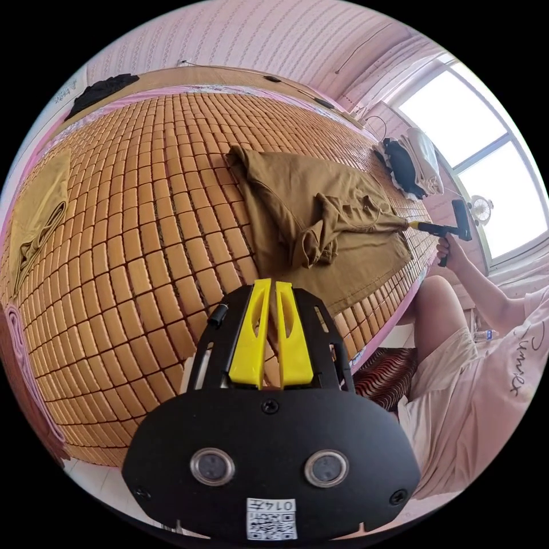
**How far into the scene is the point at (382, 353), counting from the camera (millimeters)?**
432 millimeters.

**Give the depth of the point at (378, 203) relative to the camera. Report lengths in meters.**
0.352 meters.

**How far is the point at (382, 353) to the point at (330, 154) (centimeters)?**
63.9 centimeters.

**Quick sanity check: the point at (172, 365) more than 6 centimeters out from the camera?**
Yes.

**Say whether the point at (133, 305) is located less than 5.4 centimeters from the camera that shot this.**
No.

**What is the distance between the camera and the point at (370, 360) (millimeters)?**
422 millimeters.

